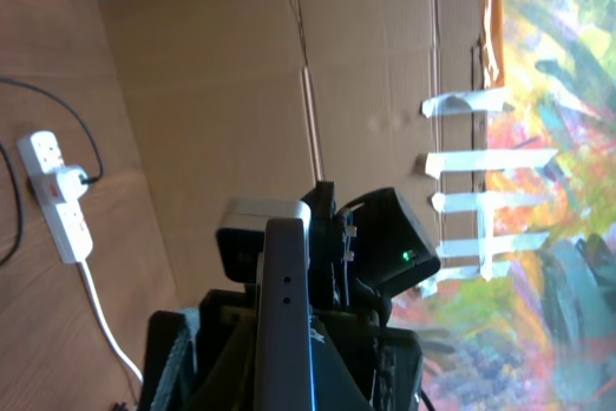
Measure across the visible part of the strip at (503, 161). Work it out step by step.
Real size ≈ 31.9 cm
Edges: (425, 166), (549, 159)
Size in pixels = √((549 − 425)² + (166 − 159)²) = 124 px
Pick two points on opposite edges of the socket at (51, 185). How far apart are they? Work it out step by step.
Real size ≈ 20.3 cm
Edges: (33, 134), (79, 261)
Size in pixels = √((79 − 33)² + (261 − 134)²) = 135 px
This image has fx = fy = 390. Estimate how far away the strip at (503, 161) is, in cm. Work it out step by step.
Distance = focal length × real size / size in pixels = 390 × 31.9 / 124 = 100.3 cm
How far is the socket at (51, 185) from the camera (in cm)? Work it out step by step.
Distance = focal length × real size / size in pixels = 390 × 20.3 / 135 = 58.6 cm
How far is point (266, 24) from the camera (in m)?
0.856
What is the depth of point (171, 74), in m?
0.895
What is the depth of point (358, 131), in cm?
93.0
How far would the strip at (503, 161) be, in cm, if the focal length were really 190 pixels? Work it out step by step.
Distance = focal length × real size / size in pixels = 190 × 31.9 / 124 = 48.9 cm
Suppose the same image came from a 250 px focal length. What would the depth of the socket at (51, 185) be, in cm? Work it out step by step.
Distance = focal length × real size / size in pixels = 250 × 20.3 / 135 = 37.6 cm
